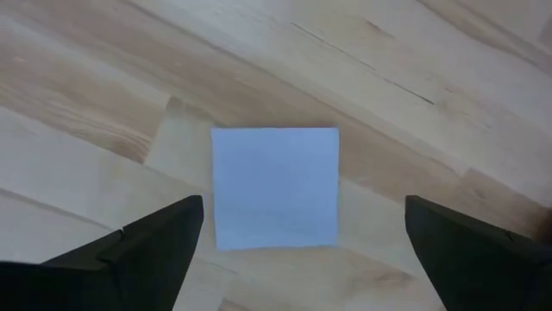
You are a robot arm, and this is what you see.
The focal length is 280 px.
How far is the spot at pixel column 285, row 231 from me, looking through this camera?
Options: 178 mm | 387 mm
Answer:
178 mm
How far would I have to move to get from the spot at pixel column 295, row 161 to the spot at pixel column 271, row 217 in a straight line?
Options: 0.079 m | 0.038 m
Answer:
0.038 m
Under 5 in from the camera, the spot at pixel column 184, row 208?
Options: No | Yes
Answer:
Yes
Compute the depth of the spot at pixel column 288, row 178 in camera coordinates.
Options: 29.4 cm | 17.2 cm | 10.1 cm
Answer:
17.2 cm
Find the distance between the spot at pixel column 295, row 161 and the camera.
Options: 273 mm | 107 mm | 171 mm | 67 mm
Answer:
171 mm
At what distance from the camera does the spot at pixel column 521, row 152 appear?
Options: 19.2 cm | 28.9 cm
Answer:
19.2 cm
